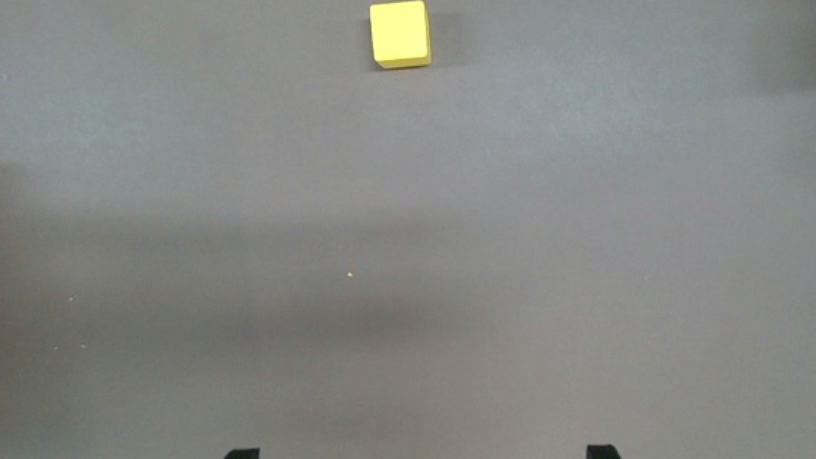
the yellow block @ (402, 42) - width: 0.052m.
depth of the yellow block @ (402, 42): 0.500m.
